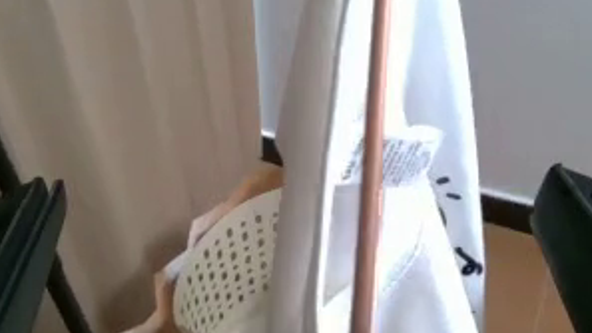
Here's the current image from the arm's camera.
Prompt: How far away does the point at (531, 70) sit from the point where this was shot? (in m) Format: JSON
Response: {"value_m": 1.36}

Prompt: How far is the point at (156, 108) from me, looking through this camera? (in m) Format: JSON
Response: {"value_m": 1.13}

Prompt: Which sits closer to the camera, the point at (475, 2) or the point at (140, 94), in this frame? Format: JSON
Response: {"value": "point at (140, 94)"}

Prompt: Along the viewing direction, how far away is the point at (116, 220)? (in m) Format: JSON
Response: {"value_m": 1.13}

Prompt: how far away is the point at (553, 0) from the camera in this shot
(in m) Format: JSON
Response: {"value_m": 1.25}

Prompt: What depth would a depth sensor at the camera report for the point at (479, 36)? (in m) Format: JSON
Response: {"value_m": 1.35}

